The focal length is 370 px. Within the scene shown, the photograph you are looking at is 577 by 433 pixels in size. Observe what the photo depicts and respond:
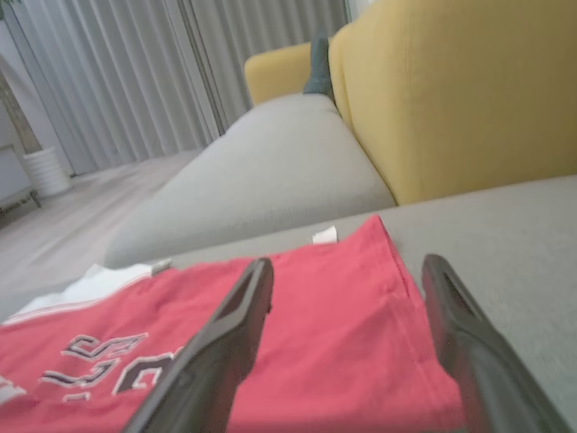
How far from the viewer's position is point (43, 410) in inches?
10.49

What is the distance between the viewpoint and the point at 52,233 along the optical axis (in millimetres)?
2271

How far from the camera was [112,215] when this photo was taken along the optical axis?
2276mm

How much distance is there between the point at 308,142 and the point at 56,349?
0.80m

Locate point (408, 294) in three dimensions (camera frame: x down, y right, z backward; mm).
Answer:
(59, 90, -267)

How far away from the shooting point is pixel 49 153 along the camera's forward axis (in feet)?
10.95

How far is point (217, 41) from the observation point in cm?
360.7

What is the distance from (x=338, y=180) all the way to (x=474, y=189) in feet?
0.82

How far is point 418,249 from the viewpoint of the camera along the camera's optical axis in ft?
1.10

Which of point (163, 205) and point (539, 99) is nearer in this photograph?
point (539, 99)

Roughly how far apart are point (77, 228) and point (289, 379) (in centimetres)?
232.6

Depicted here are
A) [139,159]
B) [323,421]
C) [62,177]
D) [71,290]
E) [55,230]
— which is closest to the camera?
[323,421]

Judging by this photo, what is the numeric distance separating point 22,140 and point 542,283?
12.731ft

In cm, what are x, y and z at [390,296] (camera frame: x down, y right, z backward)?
(6.0, 7.6, -26.6)

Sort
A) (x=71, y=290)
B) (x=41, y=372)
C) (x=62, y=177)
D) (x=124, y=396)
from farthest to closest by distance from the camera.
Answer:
1. (x=62, y=177)
2. (x=71, y=290)
3. (x=41, y=372)
4. (x=124, y=396)

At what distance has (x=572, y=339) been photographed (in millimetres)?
200

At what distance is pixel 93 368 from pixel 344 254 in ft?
0.75

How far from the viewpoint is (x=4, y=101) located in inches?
125.76

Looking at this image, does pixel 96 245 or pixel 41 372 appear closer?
pixel 41 372

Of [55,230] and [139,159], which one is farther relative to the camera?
[139,159]

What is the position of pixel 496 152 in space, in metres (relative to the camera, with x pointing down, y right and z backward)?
(-0.099, 0.318, -0.534)

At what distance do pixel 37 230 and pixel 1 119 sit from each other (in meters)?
1.53

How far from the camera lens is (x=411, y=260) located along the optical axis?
0.32 meters
